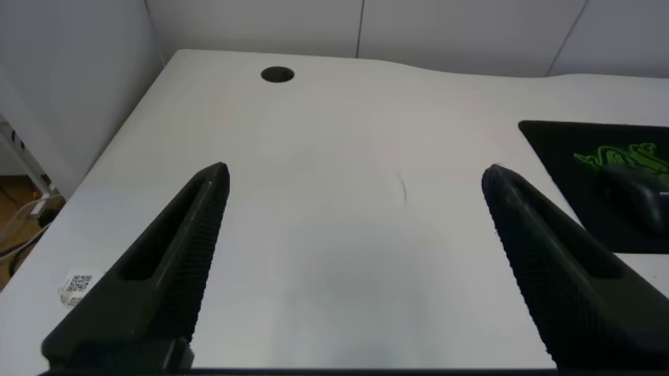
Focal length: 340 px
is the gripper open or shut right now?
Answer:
open
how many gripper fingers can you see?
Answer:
two
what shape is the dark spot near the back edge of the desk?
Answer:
round, like an oval
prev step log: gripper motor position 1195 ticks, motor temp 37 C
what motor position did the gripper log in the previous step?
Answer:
The gripper logged a motor position of 1195 ticks.
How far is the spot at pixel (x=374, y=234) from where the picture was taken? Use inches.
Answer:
Approx. 14.4 inches.
